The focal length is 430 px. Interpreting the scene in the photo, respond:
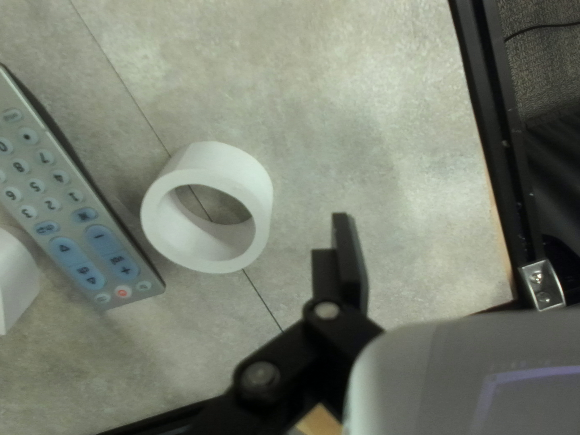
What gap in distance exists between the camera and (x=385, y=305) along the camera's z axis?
30.4 centimetres

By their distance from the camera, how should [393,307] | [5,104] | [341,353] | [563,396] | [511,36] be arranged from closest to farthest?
[563,396], [341,353], [5,104], [393,307], [511,36]

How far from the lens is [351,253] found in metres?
0.12

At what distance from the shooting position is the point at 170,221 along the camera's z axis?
0.24 meters

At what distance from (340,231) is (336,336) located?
0.04m

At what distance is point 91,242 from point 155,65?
0.349ft

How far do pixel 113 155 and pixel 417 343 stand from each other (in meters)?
0.22

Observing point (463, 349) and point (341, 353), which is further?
point (341, 353)

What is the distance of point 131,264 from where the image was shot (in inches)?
10.43

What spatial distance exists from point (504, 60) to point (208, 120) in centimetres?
16.1

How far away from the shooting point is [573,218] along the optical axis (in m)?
0.71

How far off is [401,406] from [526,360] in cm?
2.4

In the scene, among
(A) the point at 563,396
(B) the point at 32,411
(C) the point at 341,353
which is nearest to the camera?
(A) the point at 563,396

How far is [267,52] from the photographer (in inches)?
8.81

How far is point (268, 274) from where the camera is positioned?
11.50 inches

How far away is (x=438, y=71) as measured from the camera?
0.23m

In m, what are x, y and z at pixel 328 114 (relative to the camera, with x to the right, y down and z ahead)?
(0.021, -0.057, 0.238)

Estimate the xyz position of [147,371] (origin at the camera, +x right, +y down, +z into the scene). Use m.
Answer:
(-0.109, 0.119, 0.340)

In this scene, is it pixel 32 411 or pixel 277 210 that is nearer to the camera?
pixel 277 210

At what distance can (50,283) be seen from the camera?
299mm

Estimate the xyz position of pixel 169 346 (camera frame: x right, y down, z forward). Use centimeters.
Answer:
(-8.9, 9.6, 32.6)

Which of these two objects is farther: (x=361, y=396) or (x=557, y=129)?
(x=557, y=129)

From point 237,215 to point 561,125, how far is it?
1036 millimetres
